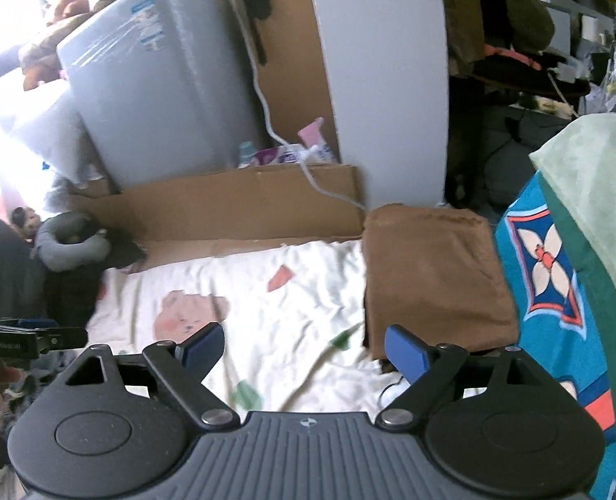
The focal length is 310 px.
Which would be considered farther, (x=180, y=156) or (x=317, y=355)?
(x=180, y=156)

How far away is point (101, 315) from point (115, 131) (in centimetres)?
52.9

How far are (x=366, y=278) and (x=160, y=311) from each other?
1.719 ft

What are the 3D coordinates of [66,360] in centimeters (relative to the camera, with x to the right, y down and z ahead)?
(-67.7, 30.2, 62.0)

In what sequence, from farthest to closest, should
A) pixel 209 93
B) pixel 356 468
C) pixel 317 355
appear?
pixel 209 93
pixel 317 355
pixel 356 468

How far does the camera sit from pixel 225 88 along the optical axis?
0.737m

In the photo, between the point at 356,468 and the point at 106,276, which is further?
the point at 106,276

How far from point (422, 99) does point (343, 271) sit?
16.08 inches

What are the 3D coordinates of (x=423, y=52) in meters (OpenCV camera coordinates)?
(0.210, -0.364, 0.450)

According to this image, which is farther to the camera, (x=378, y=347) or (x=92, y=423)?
(x=378, y=347)

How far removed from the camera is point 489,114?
66.1 centimetres

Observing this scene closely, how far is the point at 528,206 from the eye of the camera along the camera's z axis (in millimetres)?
360

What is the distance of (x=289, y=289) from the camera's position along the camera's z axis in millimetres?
693

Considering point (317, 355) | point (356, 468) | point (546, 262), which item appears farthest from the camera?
point (317, 355)

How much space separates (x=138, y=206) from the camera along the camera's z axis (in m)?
0.881

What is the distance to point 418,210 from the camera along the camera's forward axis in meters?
0.608

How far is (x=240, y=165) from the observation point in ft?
2.701

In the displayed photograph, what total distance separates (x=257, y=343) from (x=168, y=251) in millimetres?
500

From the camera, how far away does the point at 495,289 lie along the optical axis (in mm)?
474

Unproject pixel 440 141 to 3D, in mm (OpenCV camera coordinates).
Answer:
(275, -229, 575)

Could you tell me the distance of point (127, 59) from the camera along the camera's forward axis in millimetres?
566

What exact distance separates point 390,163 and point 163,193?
0.632 metres

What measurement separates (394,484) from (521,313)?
514 millimetres
